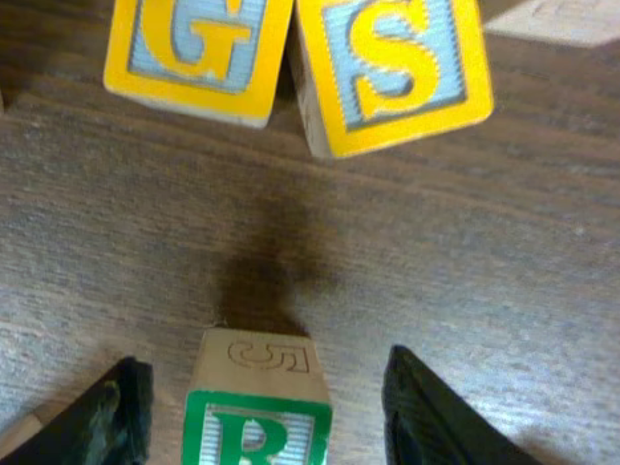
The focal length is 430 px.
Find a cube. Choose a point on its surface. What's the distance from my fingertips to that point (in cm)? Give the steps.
Where the fingertips would meet: pixel (248, 379), depth: about 9.5 cm
Cube: pixel (259, 409), depth: about 8.5 cm
Ahead = object depth - fingertip depth = 8.5 - 9.5 = -1.0 cm
Right of the fingertips: about 0.2 cm
Down from the fingertips: about 0.2 cm
Straight-line distance = sqrt(ahead^2 + right^2 + down^2) = sqrt((-1.0)^2 + 0.2^2 + 0.2^2) = 1.0 cm
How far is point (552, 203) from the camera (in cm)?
11.1
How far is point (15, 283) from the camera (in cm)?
11.7
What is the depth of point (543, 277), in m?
0.11
